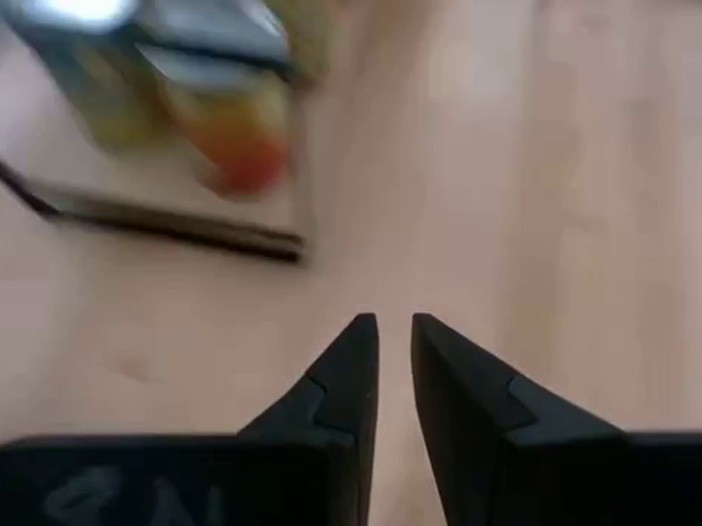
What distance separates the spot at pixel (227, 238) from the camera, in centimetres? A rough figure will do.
Approximately 34cm.

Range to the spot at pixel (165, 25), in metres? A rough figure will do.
Approximately 0.24m.

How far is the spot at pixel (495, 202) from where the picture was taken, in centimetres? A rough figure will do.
Approximately 37cm.

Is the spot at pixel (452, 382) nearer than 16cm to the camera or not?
Yes.

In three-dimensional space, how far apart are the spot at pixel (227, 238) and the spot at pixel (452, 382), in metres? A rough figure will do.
Approximately 0.29m.

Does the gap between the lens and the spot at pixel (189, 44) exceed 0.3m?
No.

